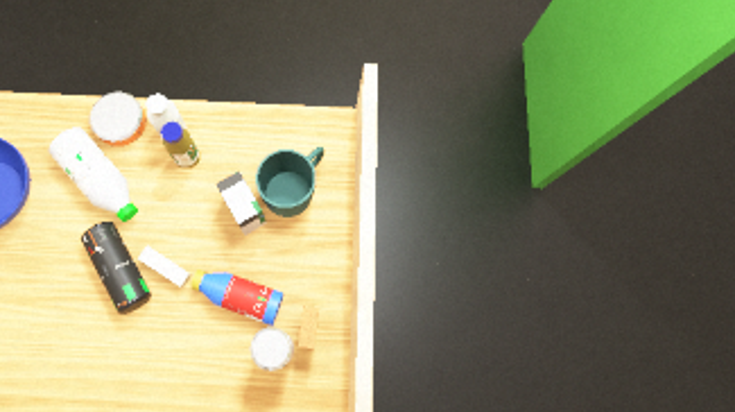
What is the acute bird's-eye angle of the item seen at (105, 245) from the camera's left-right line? 57°
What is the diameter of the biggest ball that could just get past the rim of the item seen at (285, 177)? 3.2 in
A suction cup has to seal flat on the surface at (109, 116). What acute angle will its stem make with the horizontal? 90°
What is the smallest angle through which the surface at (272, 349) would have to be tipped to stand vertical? 89°
